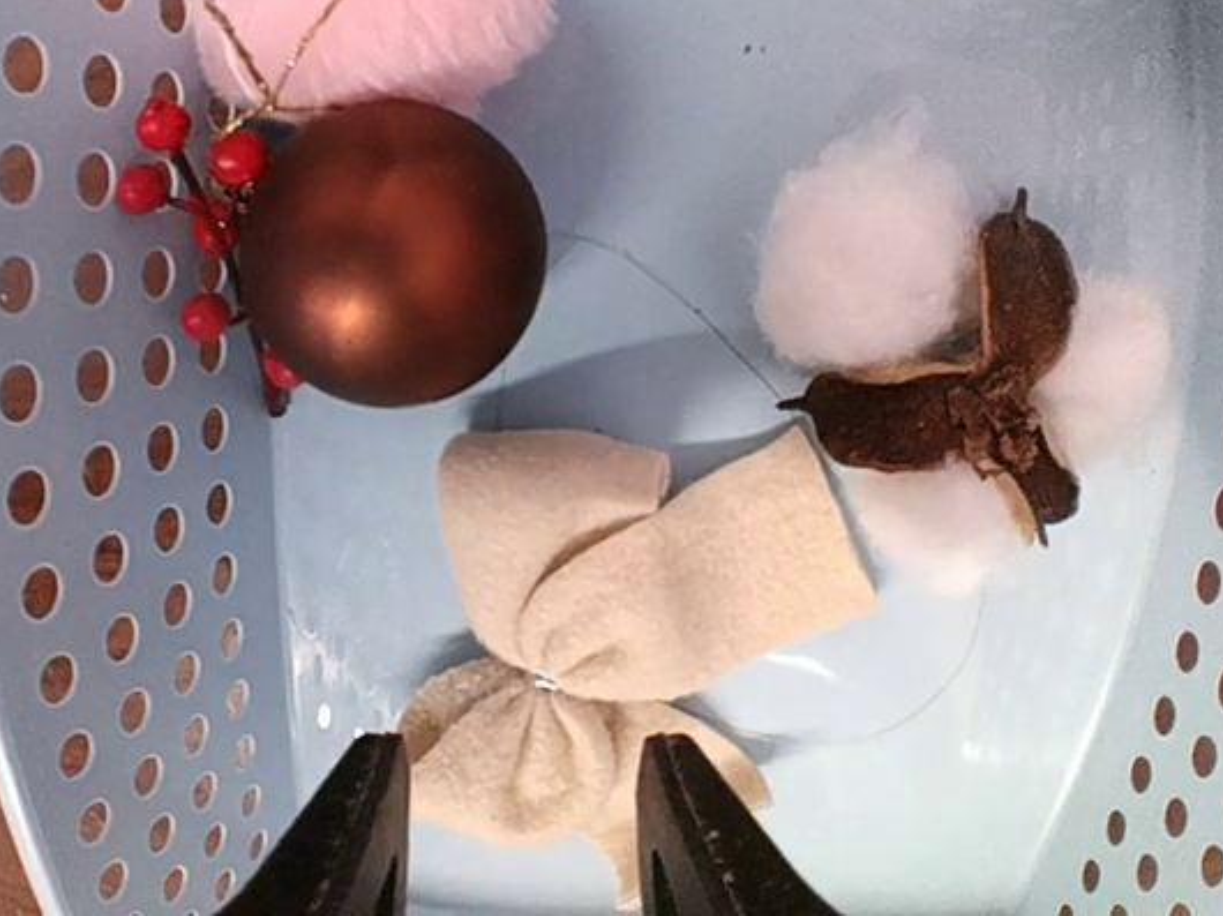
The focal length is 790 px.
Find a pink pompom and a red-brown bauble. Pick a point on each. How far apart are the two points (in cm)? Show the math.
Pink pompom: at (448, 14), depth ≈ 10.5 cm
Red-brown bauble: at (393, 229), depth ≈ 10.1 cm
Difference in the image plane ≈ 3.3 cm
Depth difference = 10.5 - 10.1 = 0.4 cm
Total distance = √(difference in the image plane² + depth difference²) = √(3.3² + 0.4²) = 3.3 cm
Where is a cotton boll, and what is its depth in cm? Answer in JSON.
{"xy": [871, 236], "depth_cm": 11.4}
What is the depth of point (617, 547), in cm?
13.8
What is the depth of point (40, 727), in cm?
9.1
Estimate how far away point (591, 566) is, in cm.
13.8
